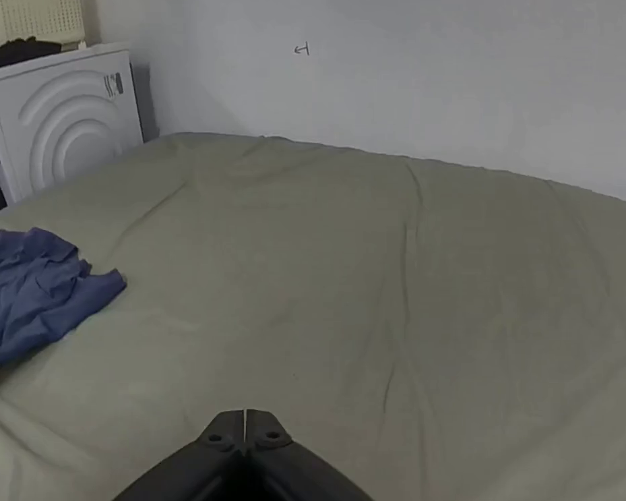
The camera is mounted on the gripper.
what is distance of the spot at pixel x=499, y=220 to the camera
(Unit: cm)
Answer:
62 cm.
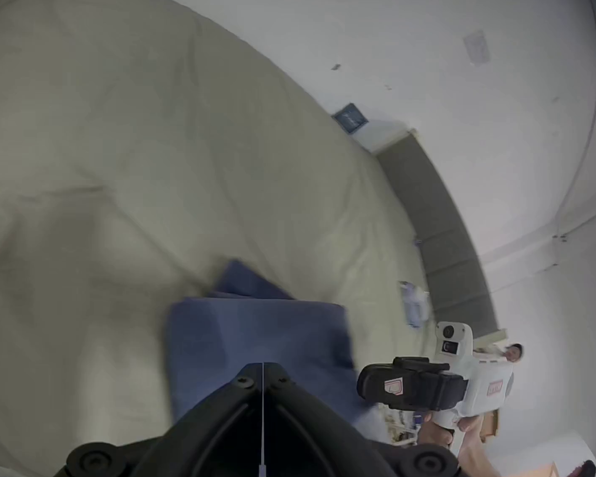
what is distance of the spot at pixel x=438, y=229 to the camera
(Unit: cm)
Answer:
105 cm.
